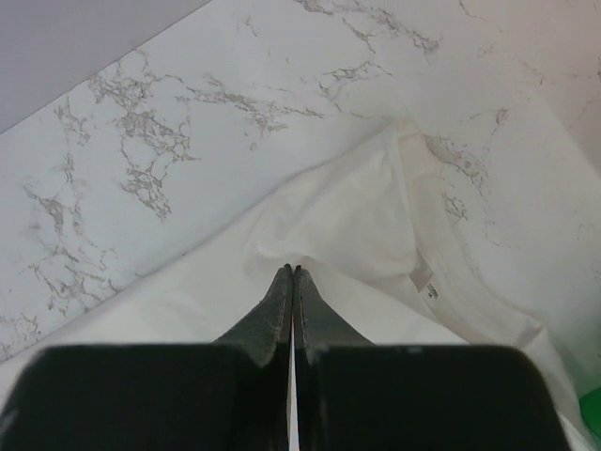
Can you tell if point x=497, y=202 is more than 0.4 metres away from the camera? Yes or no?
no
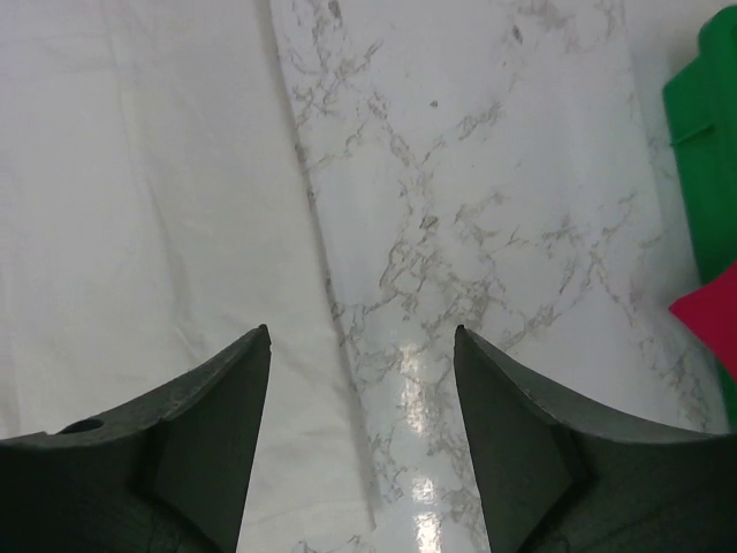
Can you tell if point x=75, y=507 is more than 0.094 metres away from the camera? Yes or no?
no
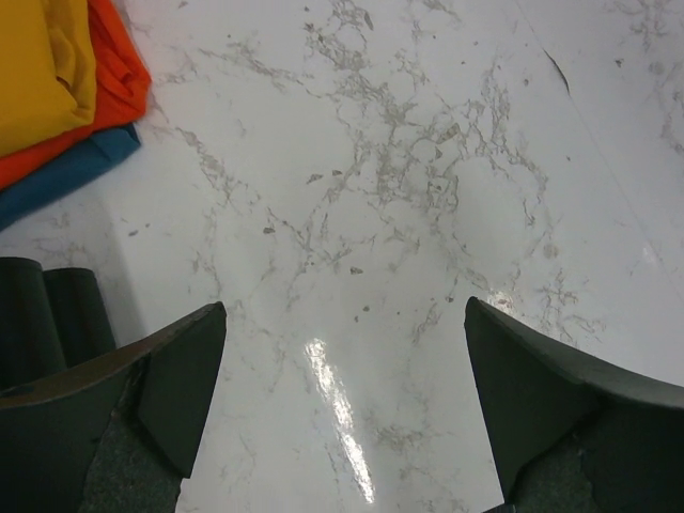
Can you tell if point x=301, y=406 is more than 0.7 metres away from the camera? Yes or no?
no
